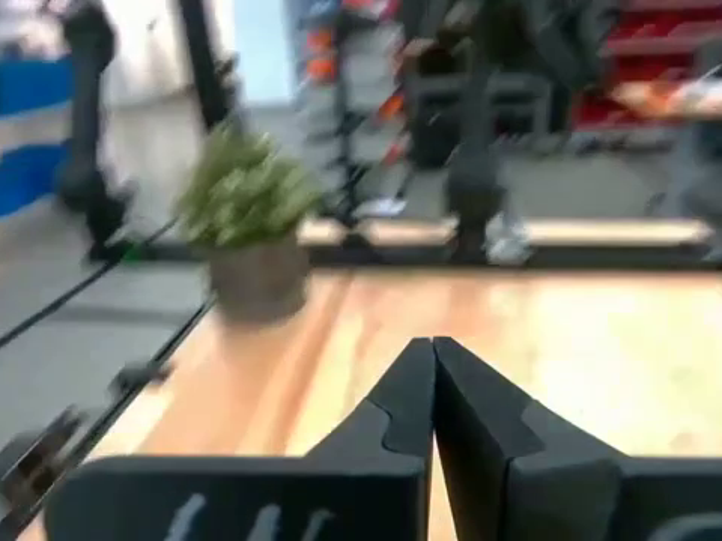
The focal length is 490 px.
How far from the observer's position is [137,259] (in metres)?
0.808

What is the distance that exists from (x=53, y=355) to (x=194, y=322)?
214.2 centimetres

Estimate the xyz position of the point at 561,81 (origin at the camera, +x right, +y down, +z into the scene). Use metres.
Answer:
(0.163, -0.153, 0.384)

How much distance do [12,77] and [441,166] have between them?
3.094 metres

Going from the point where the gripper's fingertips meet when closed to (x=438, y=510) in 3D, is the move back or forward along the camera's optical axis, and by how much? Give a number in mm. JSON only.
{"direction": "forward", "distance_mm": 261}

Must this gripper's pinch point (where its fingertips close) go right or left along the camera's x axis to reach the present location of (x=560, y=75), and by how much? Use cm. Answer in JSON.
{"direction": "right", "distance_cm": 14.5}

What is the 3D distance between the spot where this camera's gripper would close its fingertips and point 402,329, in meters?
0.482

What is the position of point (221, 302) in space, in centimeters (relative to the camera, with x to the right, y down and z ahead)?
(-17.6, 4.1, 62.0)

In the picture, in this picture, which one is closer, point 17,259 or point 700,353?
point 700,353

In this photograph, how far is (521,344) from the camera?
0.538 m

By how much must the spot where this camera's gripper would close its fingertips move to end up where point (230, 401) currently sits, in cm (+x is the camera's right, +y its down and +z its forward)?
(-14.8, 11.6, 39.1)

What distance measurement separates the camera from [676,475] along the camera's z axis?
0.033 m

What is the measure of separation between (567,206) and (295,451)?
312.7 cm

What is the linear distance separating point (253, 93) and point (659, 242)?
4.639 m

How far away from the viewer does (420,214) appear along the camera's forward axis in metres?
3.161

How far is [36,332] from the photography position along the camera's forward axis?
255.5 centimetres

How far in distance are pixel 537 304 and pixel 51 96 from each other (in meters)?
3.845

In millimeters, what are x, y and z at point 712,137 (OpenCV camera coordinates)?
(1975, -749, 2614)

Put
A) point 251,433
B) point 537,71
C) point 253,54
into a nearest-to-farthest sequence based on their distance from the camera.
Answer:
point 537,71 < point 251,433 < point 253,54

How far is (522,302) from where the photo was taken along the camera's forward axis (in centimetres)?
61.1

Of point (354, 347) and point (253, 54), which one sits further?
point (253, 54)

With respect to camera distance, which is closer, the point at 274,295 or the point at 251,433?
the point at 251,433

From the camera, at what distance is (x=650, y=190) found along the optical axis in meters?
3.287

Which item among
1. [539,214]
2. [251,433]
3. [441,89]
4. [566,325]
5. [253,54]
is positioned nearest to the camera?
[251,433]

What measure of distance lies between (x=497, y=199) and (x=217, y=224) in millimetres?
368

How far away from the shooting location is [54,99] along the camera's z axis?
3400 mm

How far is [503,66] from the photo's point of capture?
37.4 centimetres
